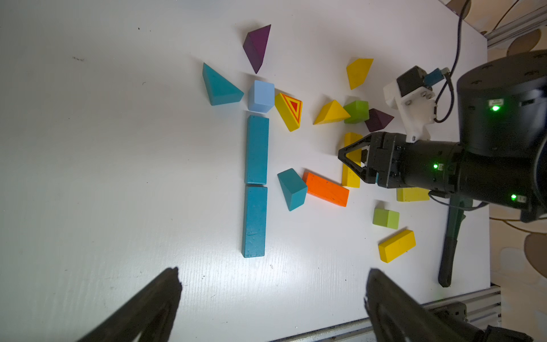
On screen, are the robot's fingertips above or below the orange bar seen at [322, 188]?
Below

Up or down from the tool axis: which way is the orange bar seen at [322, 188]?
down

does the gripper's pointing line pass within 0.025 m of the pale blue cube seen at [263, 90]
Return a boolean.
False

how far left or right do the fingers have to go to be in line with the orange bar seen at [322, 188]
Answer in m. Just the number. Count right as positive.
0.080

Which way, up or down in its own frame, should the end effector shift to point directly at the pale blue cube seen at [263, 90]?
up

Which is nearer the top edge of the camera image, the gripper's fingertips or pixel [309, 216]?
Pixel [309, 216]

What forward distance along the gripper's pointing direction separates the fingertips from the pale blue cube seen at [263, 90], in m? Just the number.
0.213

